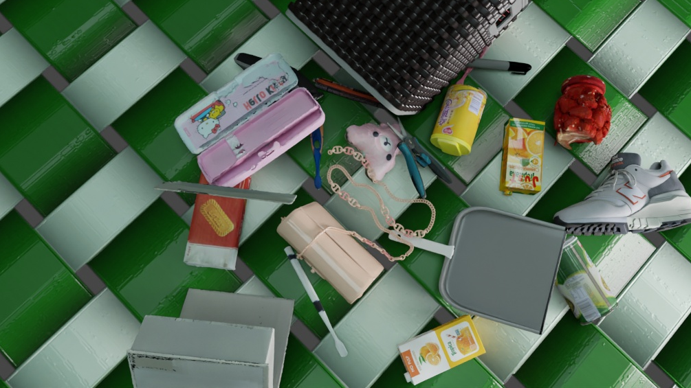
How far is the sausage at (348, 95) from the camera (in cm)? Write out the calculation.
Opposite edges: (314, 82), (383, 105)
Real span parallel to the image plane ≈ 12.0 cm
Span in pixels = √((383 − 314)² + (105 − 82)²) = 73 px
Focal length ≈ 630 px
Depth = focal length × real span ÷ span in pixels = 630 × 12.0 ÷ 73 = 103.6 cm
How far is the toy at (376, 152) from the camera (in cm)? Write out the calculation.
Opposite edges: (350, 125), (382, 179)
Real span parallel to the image plane ≈ 10.1 cm
Span in pixels = √((382 − 350)² + (179 − 125)²) = 63 px
Depth = focal length × real span ÷ span in pixels = 630 × 10.1 ÷ 63 = 101.0 cm
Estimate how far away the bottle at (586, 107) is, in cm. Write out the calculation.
Opposite edges: (582, 75), (582, 143)
Real span parallel to the image plane ≈ 11.1 cm
Span in pixels = 143 − 75 = 68 px
Depth = focal length × real span ÷ span in pixels = 630 × 11.1 ÷ 68 = 102.8 cm
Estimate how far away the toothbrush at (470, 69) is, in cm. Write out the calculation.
Opposite edges: (486, 46), (458, 84)
Real span parallel to the image plane ≈ 8.1 cm
Span in pixels = √((486 − 458)² + (84 − 46)²) = 47 px
Depth = focal length × real span ÷ span in pixels = 630 × 8.1 ÷ 47 = 108.6 cm
